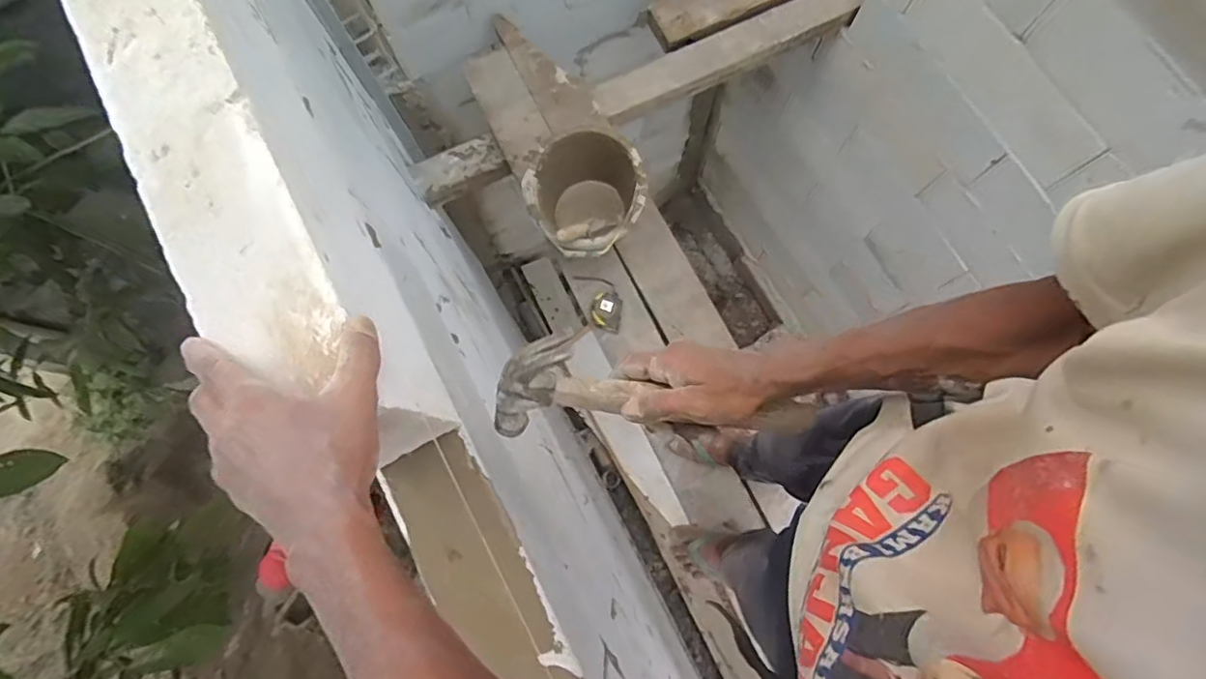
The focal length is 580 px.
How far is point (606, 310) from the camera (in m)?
1.496
